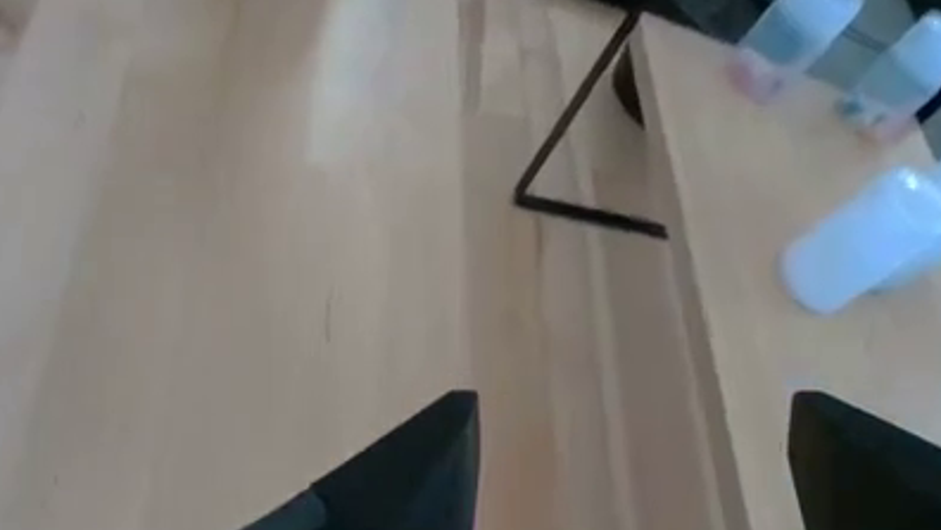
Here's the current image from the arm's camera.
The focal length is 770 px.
The true width of the white bottle at (882, 226) is 3.2 cm.
The actual length of the white bottle at (882, 226) is close to 6.6 cm.
The white bottle at (882, 226) appears at a camera distance of 28.8 cm.
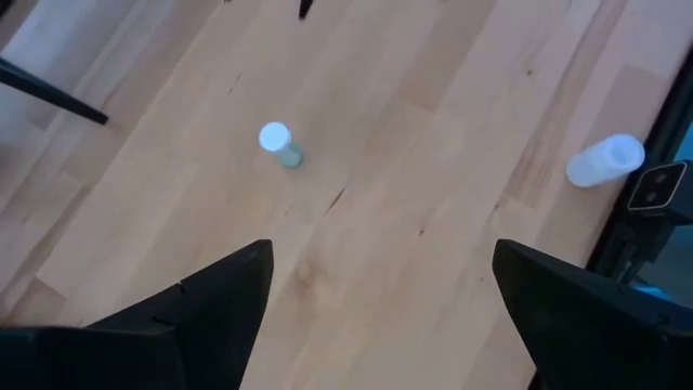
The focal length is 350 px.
The true width of the white cap at (275, 133) is 2.8 cm.
The white cap at (275, 133) appears at a camera distance of 30.7 cm.
